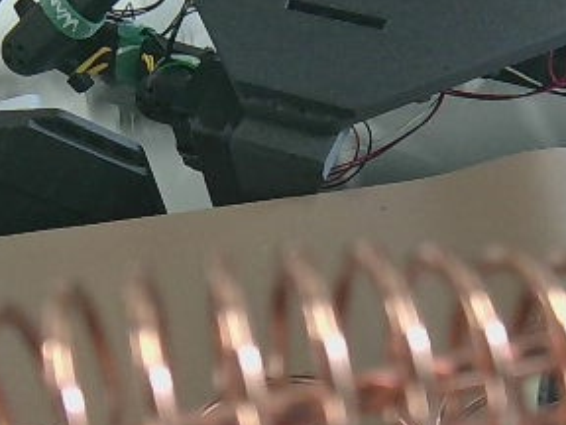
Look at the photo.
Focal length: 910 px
The depth of the point at (291, 122) is 45.1 cm.
When the point at (344, 353) and the point at (26, 48) are compared by camera distance, the farther is the point at (26, 48).
The depth of the point at (16, 40) is 56.2 cm.
Along the camera's viewing axis, the point at (16, 396) is 40.5 cm out.
